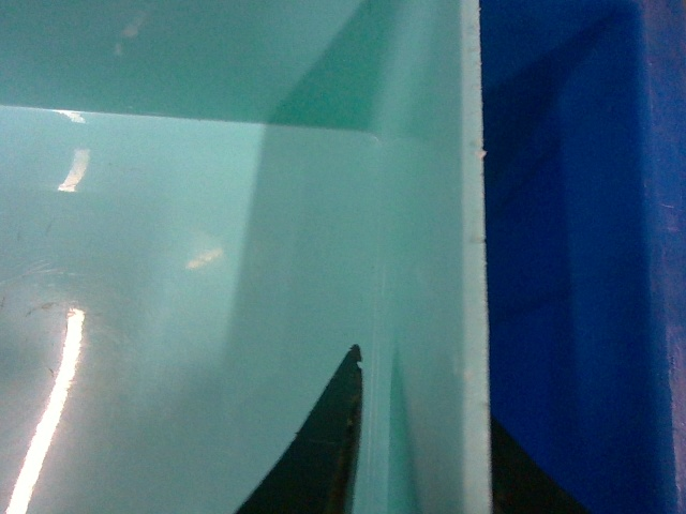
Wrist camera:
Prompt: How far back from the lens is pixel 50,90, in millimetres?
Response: 162

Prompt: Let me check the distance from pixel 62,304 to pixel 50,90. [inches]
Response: 3.2

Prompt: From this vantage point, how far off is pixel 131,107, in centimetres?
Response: 16.7

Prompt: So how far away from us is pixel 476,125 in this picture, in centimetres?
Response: 6.9

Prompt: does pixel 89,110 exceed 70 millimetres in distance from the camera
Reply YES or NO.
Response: YES

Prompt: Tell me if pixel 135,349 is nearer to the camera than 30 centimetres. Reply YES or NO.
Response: YES

